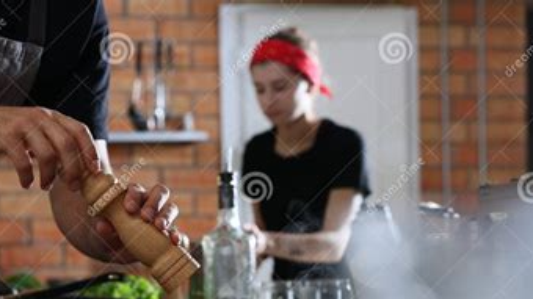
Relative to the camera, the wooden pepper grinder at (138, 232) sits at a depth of 1.9 m.
